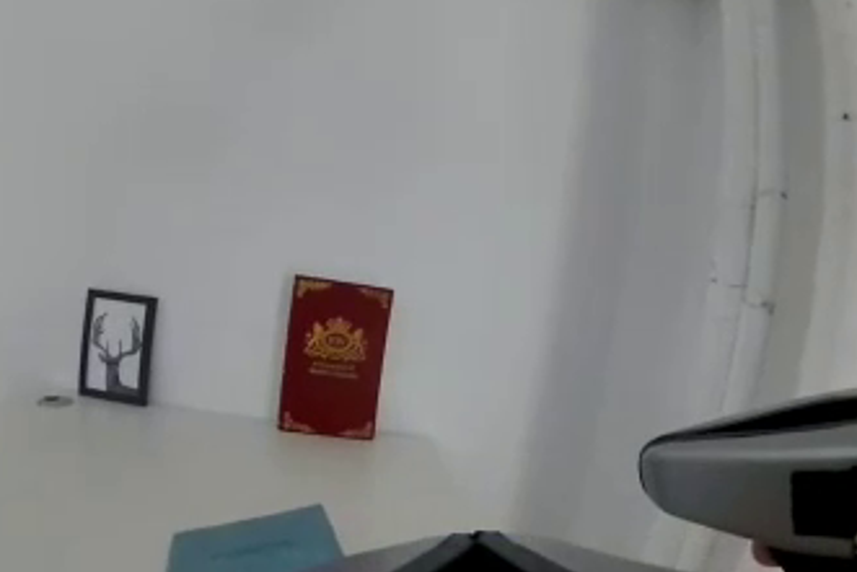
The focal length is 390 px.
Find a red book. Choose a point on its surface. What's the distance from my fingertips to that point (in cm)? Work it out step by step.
Where the fingertips would meet: pixel (491, 512), depth ≈ 11.0 cm
Red book: pixel (335, 358), depth ≈ 65.0 cm
Forward = object depth - fingertip depth = 65.0 - 11.0 = 54.0 cm
Right of the fingertips ≈ -22.9 cm
Down from the fingertips ≈ -1.0 cm
Distance = sqrt(forward^2 + right^2 + down^2) = sqrt(54.0^2 + (-22.9)^2 + (-1.0)^2) = 58.7 cm
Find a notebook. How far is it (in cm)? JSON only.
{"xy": [252, 552], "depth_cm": 29.5}
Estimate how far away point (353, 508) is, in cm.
44.2
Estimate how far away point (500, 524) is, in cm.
78.8
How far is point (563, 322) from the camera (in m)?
0.783
